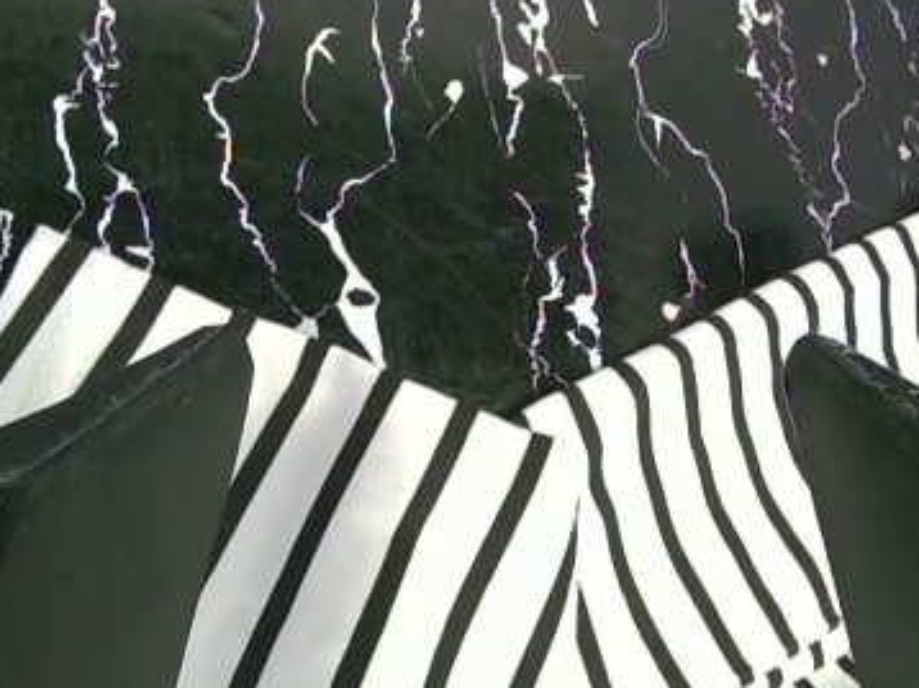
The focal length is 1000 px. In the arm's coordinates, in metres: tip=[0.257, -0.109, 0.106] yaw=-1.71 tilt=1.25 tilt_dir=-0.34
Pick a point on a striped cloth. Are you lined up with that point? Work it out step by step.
Striped cloth: at (558, 622)
Spot straight below the gripper: (311, 429)
Gap right in the image: about 0.063 m
Gap up in the image: about -0.042 m
Image right, in the arm's axes = (cos(yaw), sin(yaw)) = (cos(-1.71), sin(-1.71)) = (-0.139, -0.990)
Image up, in the arm's axes = (-sin(yaw), cos(yaw)) = (0.990, -0.139)
Move = gap right * image right + gap up * image up = 0.063 * (-0.139, -0.990) + (-0.042) * (0.990, -0.139) = (-0.050, -0.057) m
New position = tip + move = (0.257, -0.109) + (-0.050, -0.057) = (0.207, -0.166) m
Distance to move = sqrt((-0.050)^2 + (-0.057)^2) = 0.076 m
Lined up (within 0.02 m)? 0.076 >= 0.02, so no
